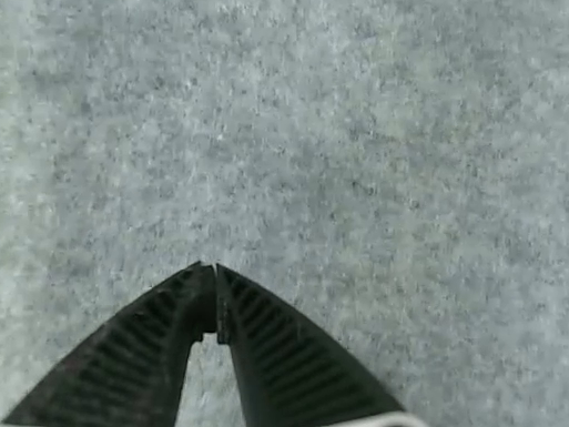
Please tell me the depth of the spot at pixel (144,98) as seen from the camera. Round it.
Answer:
About 16 cm from the camera.
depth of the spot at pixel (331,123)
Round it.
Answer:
Roughly 18 cm from the viewpoint.
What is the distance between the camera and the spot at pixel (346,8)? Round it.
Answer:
Estimated at 18 cm.
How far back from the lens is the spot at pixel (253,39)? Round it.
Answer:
It's 17 cm away.
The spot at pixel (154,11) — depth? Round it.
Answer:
I'd estimate 16 cm.
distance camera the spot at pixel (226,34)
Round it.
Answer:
It's 17 cm away.
